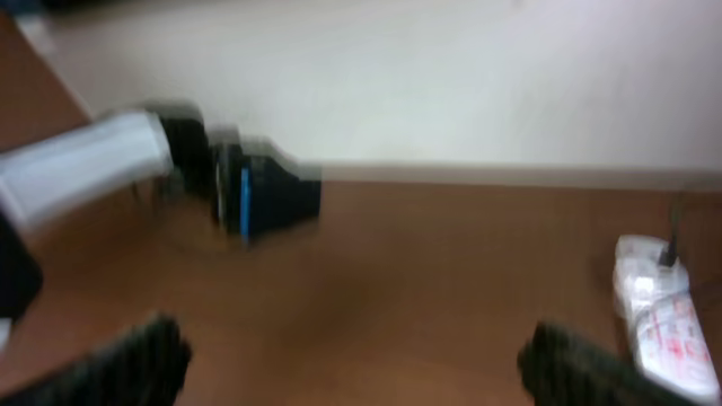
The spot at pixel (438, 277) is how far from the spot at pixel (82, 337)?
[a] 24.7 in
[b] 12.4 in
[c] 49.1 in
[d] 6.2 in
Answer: a
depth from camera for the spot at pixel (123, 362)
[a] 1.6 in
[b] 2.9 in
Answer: b
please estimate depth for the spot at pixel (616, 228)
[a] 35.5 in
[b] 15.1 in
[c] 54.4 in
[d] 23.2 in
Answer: d
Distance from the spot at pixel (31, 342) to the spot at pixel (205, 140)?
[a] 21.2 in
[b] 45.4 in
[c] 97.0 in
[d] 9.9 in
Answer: a
